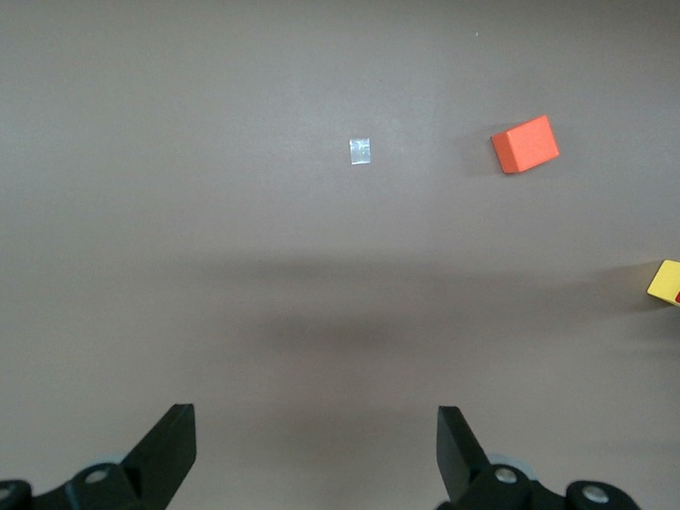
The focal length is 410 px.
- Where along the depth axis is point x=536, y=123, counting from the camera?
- The picture puts point x=536, y=123 at a depth of 45.3 centimetres.
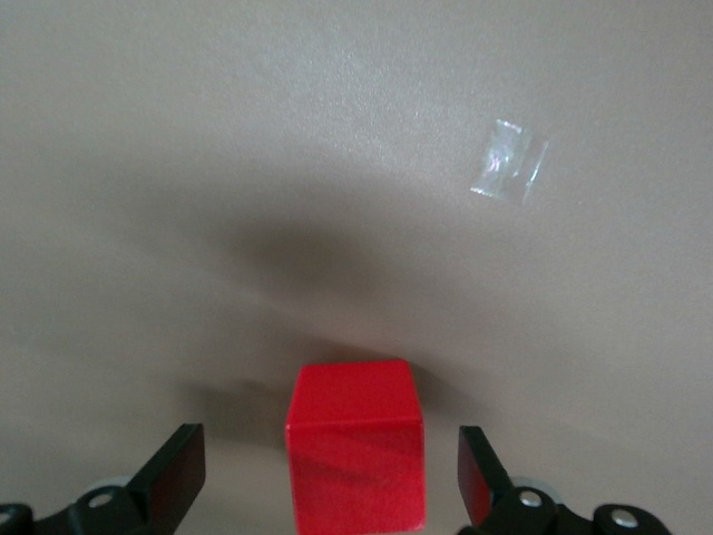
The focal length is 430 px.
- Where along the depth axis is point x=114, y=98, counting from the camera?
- The picture puts point x=114, y=98 at a depth of 15.3 centimetres.
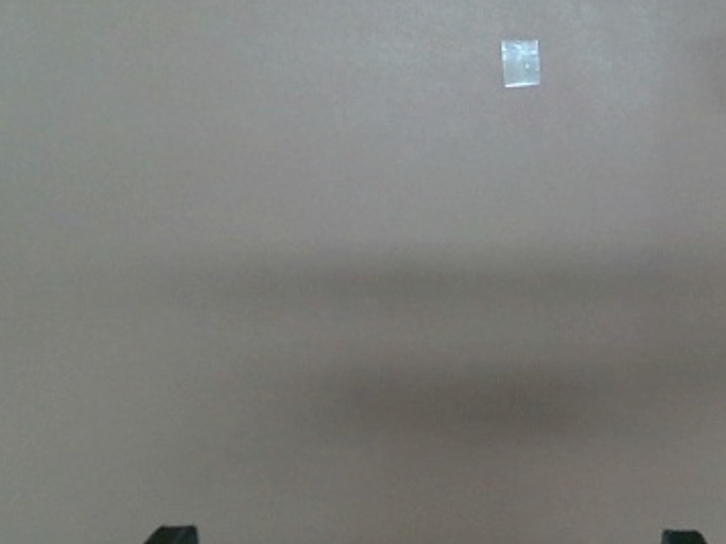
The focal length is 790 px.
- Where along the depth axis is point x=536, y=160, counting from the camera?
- The picture puts point x=536, y=160 at a depth of 50.4 centimetres.
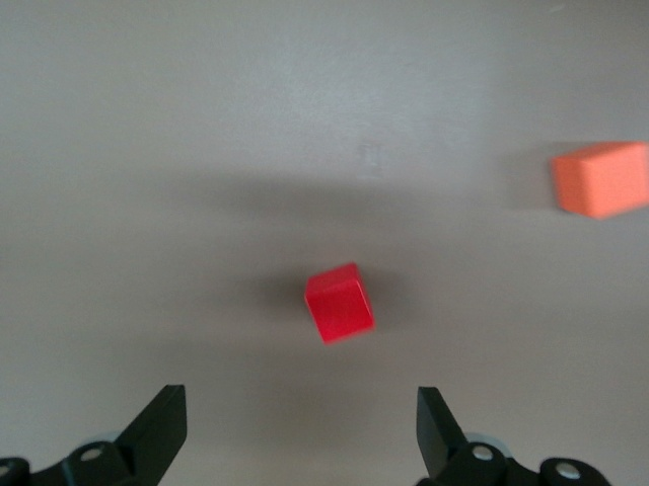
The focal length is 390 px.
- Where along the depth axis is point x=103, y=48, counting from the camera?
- The picture puts point x=103, y=48 at a depth of 32.0 centimetres.
